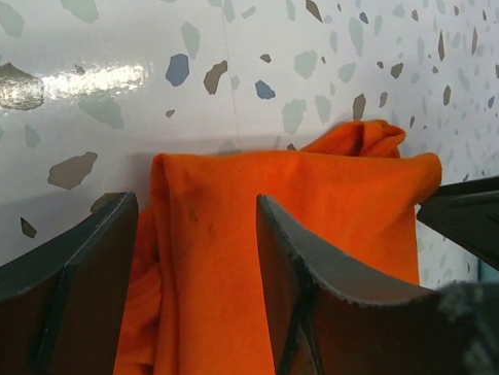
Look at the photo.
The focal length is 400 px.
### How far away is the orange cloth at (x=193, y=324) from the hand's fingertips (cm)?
roughly 5.4cm

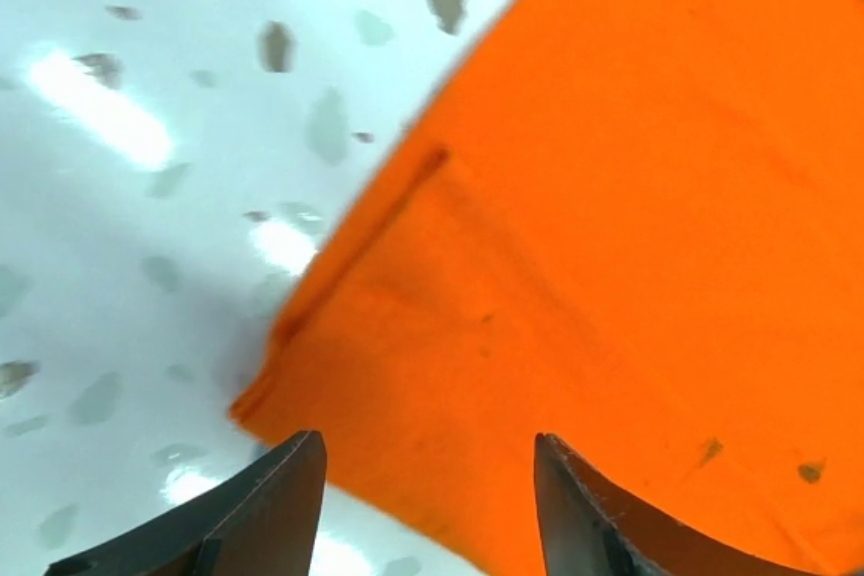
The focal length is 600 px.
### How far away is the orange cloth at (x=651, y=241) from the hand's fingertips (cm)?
roughly 14.7cm

